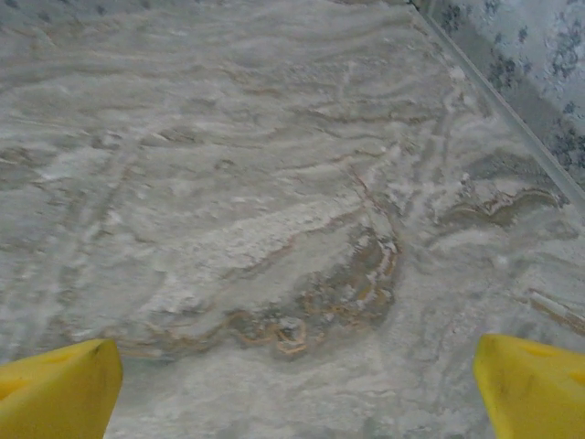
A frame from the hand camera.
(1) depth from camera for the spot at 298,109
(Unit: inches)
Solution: I'd say 12.1 inches.
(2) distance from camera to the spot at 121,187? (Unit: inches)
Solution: Maybe 10.4 inches.
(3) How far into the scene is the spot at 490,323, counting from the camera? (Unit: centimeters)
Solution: Around 19.7 centimeters.
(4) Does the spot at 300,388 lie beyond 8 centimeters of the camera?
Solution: Yep
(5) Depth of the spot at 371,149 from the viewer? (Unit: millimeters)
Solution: I'd estimate 279 millimeters.
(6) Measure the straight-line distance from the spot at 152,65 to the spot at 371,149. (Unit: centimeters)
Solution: Around 23.1 centimeters, point to point.
